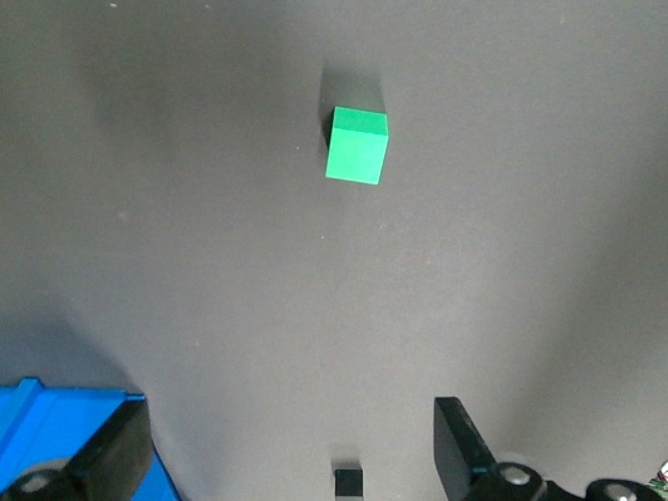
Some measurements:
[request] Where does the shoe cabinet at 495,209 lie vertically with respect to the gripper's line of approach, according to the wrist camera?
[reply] not found
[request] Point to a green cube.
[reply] 355,146
